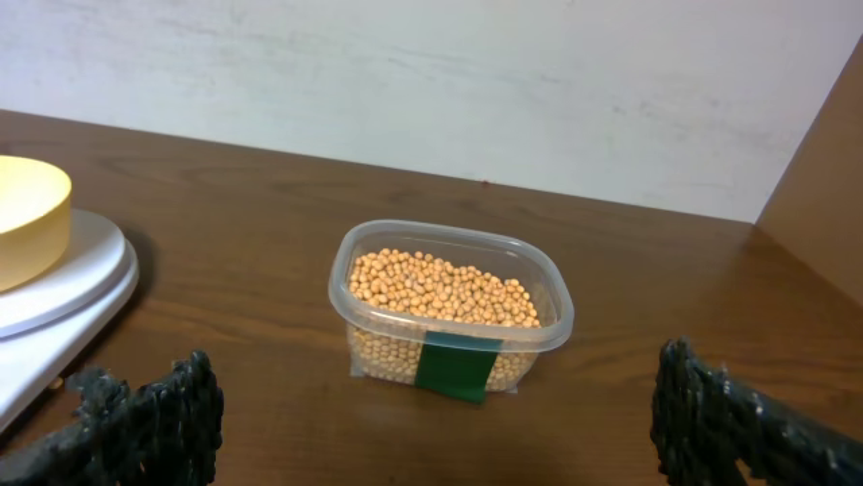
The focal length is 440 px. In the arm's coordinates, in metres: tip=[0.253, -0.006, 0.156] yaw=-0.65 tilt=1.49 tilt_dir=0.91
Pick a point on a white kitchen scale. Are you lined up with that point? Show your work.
White kitchen scale: pixel (58, 309)
Where the gripper would land if lowered vertically: below the picture
Gap right in the picture ≈ -0.210 m
Gap up in the picture ≈ 0.142 m
Picture right, in the arm's axes = (cos(yaw), sin(yaw)) = (cos(-0.65), sin(-0.65)) = (0.796, -0.605)
Picture up, in the arm's axes = (-sin(yaw), cos(yaw)) = (0.605, 0.796)
Move = gap right × picture right + gap up × picture up = -0.210 × (0.796, -0.605) + 0.142 × (0.605, 0.796) = (-0.081, 0.240) m
Target = tip + move = (0.253, -0.006) + (-0.081, 0.240) = (0.172, 0.234) m
Distance to move = √((-0.081)² + 0.240²) = 0.253 m
Lined up (within 0.02 m)? 0.253 ≥ 0.02, so no
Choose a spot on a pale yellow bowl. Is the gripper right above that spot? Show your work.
Pale yellow bowl: pixel (34, 182)
Where the gripper would land if lowered vertically: below the picture
Gap right in the picture ≈ -0.261 m
Gap up in the picture ≈ 0.210 m
Picture right, in the arm's axes = (cos(yaw), sin(yaw)) = (cos(-0.65), sin(-0.65)) = (0.796, -0.605)
Picture up, in the arm's axes = (-sin(yaw), cos(yaw)) = (0.605, 0.796)
Move = gap right × picture right + gap up × picture up = -0.261 × (0.796, -0.605) + 0.210 × (0.605, 0.796) = (-0.081, 0.325) m
Target = tip + move = (0.253, -0.006) + (-0.081, 0.325) = (0.172, 0.319) m
Distance to move = √((-0.081)² + 0.325²) = 0.335 m
Lined up (within 0.02 m)? 0.335 ≥ 0.02, so no
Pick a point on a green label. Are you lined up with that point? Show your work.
Green label: pixel (453, 370)
Where the gripper would land if lowered vertically: below the picture
Gap right in the picture ≈ 0.034 m
Gap up in the picture ≈ 0.135 m
Picture right, in the arm's axes = (cos(yaw), sin(yaw)) = (cos(-0.65), sin(-0.65)) = (0.796, -0.605)
Picture up, in the arm's axes = (-sin(yaw), cos(yaw)) = (0.605, 0.796)
Move = gap right × picture right + gap up × picture up = 0.034 × (0.796, -0.605) + 0.135 × (0.605, 0.796) = (0.109, 0.087) m
Target = tip + move = (0.253, -0.006) + (0.109, 0.087) = (0.362, 0.081) m
Distance to move = √(0.109² + 0.087²) = 0.139 m
Lined up (within 0.02 m)? 0.139 ≥ 0.02, so no
